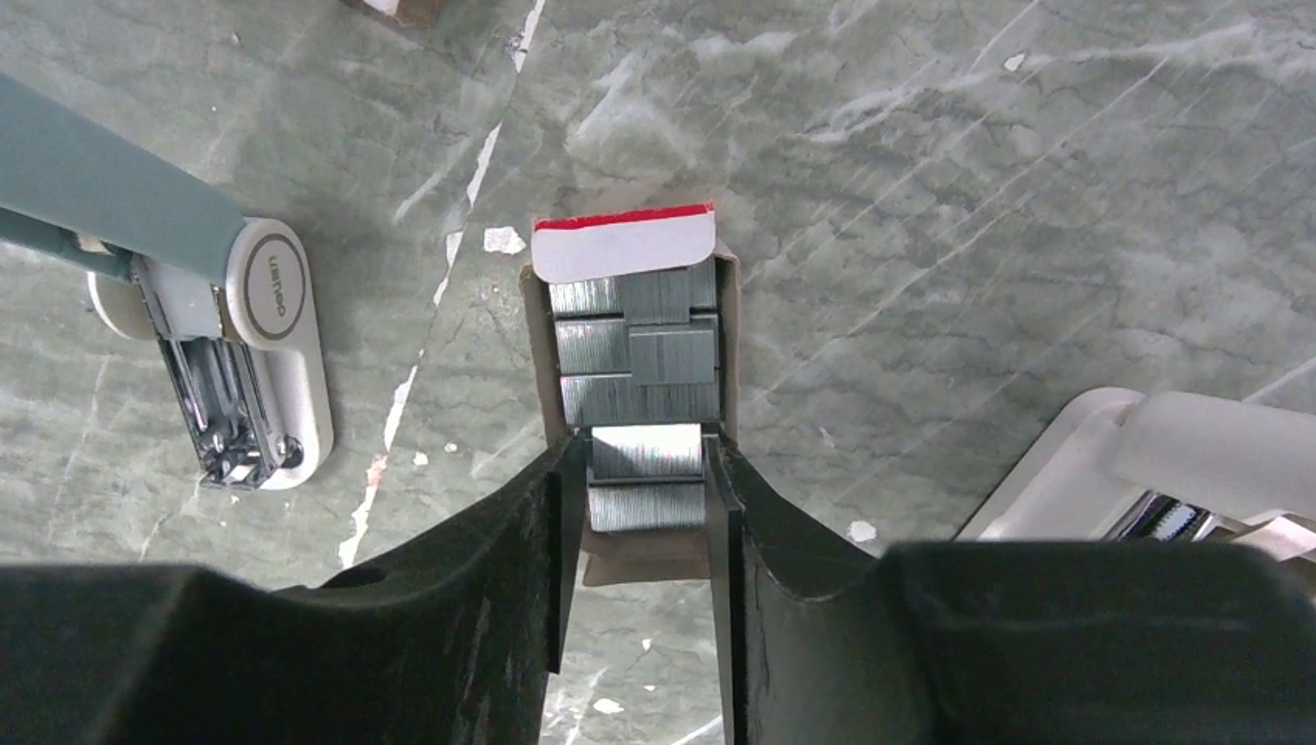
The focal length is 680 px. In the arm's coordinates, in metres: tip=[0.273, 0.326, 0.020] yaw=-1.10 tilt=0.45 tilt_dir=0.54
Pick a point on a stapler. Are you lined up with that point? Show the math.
Stapler: at (121, 190)
Spot straight below the gripper: (644, 449)
Error right in the image ~ -0.073 m
Error up in the image ~ 0.062 m
Image right, in the arm's axes = (cos(yaw), sin(yaw)) = (cos(-1.10), sin(-1.10)) = (0.454, -0.891)
Image up, in the arm's axes = (-sin(yaw), cos(yaw)) = (0.891, 0.454)
Move = error right * image right + error up * image up = -0.073 * (0.454, -0.891) + 0.062 * (0.891, 0.454) = (0.022, 0.093) m
Goal = tip + move = (0.273, 0.326) + (0.022, 0.093) = (0.295, 0.419) m
Length of the move = sqrt(0.022**2 + 0.093**2) = 0.096 m
Lined up (within 0.02 m)? 0.096 >= 0.02, so no
